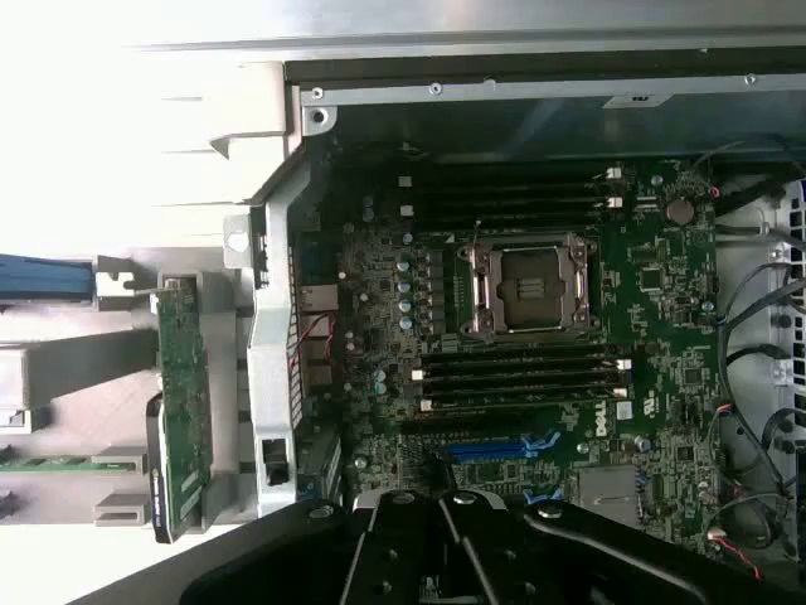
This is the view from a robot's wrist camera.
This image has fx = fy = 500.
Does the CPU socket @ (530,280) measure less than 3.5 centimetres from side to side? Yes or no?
No.
